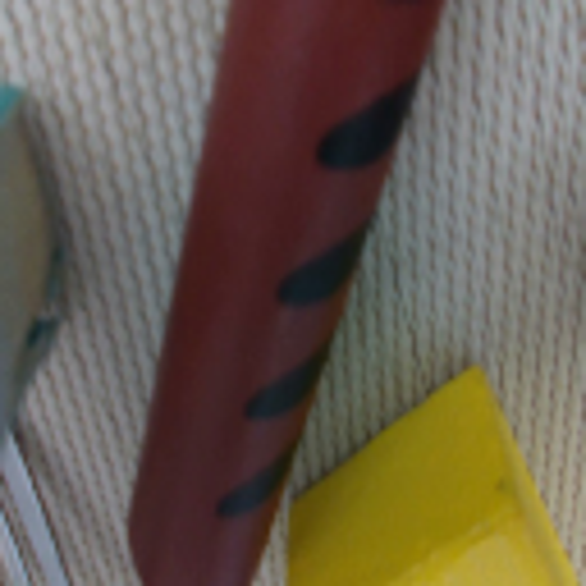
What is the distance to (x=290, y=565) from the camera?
0.242 feet

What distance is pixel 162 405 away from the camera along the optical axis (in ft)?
0.20

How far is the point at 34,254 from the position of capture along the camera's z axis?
0.208 feet

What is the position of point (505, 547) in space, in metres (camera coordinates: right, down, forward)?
(0.023, 0.020, 0.060)

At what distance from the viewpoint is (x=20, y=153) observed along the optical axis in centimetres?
6.0

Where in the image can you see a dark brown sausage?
[276,276]

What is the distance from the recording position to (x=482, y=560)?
0.198 feet

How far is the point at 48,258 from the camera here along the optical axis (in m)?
0.07

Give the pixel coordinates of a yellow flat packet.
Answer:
(437, 505)

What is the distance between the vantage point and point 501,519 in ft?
0.20

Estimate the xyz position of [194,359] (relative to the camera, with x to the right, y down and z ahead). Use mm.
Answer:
(-10, 5, 55)

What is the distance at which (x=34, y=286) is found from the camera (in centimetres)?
6.4
